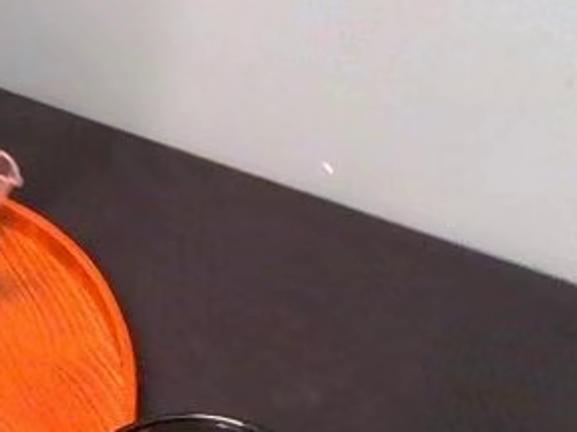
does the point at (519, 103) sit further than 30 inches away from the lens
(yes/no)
No.
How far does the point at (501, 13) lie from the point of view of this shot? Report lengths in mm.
374 millimetres.
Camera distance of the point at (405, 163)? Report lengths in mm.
426 millimetres.
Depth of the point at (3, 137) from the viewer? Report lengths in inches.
19.0 inches.
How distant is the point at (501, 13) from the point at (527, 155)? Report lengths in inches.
2.6 inches.
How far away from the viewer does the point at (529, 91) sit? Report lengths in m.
0.383 metres.
